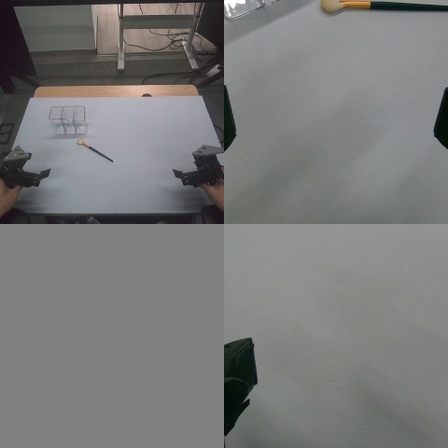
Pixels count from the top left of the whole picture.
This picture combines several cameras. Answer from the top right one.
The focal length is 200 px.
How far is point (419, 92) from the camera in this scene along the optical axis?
198 millimetres

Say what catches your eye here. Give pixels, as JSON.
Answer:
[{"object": "organiser", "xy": [239, 8]}, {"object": "brush", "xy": [391, 6]}]

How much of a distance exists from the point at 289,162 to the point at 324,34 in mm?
137

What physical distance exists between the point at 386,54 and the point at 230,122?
0.173 metres

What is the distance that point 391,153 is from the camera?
167mm

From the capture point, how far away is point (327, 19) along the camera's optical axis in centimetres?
22.4

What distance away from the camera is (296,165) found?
0.153 meters

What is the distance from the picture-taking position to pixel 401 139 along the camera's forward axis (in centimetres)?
17.4

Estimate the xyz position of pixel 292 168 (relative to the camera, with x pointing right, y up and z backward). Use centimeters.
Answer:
(-3.3, -4.3, -15.1)

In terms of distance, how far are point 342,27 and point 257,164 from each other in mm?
165

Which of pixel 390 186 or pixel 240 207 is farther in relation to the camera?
pixel 390 186

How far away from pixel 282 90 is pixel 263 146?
0.053 metres

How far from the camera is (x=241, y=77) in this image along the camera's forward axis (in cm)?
17.8

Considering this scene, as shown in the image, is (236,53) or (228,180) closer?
(228,180)

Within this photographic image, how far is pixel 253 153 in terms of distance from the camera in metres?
0.152

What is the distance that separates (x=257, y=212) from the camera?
5.33 inches

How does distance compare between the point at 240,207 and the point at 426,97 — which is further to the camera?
the point at 426,97

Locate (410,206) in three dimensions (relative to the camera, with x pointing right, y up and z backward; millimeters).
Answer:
(54, -70, -152)
